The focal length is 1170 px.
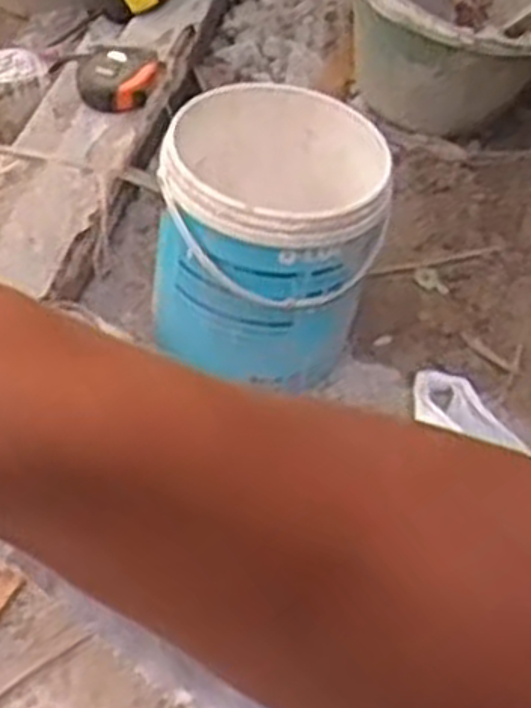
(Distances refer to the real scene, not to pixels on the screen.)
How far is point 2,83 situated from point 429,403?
534 millimetres

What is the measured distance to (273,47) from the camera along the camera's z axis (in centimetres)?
125.5

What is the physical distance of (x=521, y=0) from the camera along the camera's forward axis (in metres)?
1.164

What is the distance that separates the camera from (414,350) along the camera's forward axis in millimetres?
1007

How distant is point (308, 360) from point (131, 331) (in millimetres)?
158

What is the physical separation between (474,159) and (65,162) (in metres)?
0.411

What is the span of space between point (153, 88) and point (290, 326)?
11.86 inches

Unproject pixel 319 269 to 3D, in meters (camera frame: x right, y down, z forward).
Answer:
(0.039, -0.063, 0.865)

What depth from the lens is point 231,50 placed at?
124.6 centimetres

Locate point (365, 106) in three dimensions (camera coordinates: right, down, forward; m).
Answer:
(0.103, -0.255, 1.192)

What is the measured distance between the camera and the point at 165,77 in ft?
3.568

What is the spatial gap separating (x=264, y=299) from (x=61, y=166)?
24.4 cm

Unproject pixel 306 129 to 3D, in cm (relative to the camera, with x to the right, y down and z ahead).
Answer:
(3.5, -19.0, 97.4)

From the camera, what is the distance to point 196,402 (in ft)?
0.733

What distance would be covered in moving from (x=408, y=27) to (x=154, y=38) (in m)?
0.257

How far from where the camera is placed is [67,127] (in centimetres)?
103.9

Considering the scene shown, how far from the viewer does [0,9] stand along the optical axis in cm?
126.7

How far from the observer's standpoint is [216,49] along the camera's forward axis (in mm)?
1247
